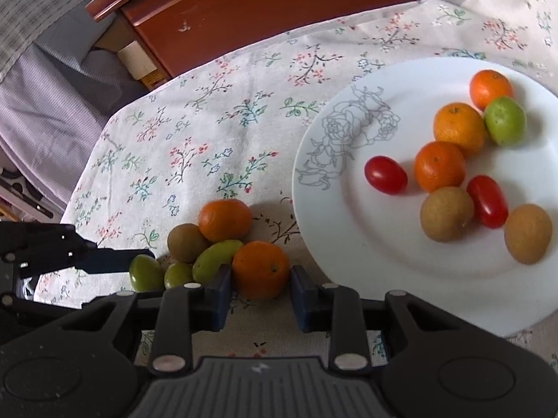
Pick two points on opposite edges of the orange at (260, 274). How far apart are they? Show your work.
Real span ≈ 2.9 cm
Edges: (260, 240), (260, 300)
Span in the image = 300 - 240 = 60 px
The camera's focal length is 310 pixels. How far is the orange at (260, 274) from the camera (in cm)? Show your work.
Distance = focal length · real span / span in the image = 310 · 2.9 / 60 = 15.0 cm
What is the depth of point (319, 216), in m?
0.17
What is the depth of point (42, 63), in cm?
41.8
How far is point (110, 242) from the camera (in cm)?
26.9
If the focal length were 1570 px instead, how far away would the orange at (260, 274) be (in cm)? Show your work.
Distance = focal length · real span / span in the image = 1570 · 2.9 / 60 = 75.9 cm
